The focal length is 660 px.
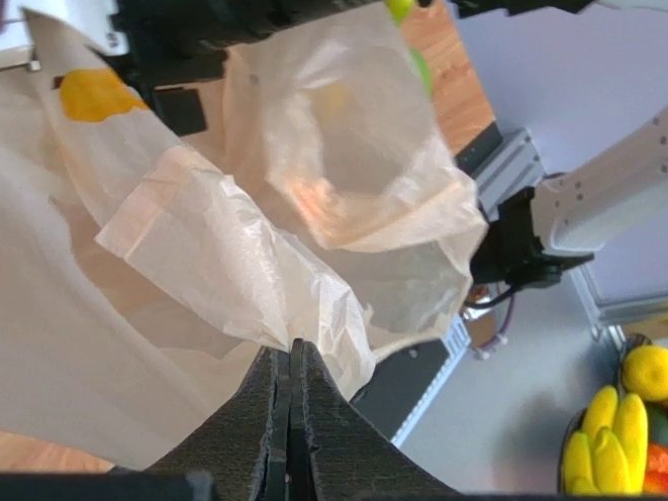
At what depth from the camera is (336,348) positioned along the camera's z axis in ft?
0.518

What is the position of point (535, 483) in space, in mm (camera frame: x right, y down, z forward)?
(225, 263, 741)

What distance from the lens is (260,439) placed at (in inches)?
3.51

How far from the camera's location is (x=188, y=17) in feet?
0.820

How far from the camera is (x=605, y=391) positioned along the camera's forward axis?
0.813m

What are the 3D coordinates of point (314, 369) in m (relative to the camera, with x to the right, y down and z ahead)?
(-0.004, 0.023, 0.125)

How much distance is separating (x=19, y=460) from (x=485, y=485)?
1.559 ft

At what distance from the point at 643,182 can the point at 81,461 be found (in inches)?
16.07

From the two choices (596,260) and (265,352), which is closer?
(265,352)

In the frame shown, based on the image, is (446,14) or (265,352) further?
(446,14)

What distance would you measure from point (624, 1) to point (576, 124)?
0.687m

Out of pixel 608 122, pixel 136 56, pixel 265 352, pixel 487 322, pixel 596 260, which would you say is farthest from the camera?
pixel 596 260

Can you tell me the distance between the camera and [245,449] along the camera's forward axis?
0.276 feet

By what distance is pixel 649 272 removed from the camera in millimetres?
920

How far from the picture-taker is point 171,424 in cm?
17.2

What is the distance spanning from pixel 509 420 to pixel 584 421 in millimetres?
112

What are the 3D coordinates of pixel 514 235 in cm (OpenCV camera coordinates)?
(16.3, -1.3, 60.9)

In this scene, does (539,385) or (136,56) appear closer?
(136,56)

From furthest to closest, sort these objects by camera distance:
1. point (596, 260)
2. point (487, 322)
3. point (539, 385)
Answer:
1. point (596, 260)
2. point (539, 385)
3. point (487, 322)

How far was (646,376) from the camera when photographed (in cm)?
90.7

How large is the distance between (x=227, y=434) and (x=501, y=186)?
793mm

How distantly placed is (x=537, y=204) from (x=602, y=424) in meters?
0.328

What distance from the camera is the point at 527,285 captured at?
63.5 centimetres
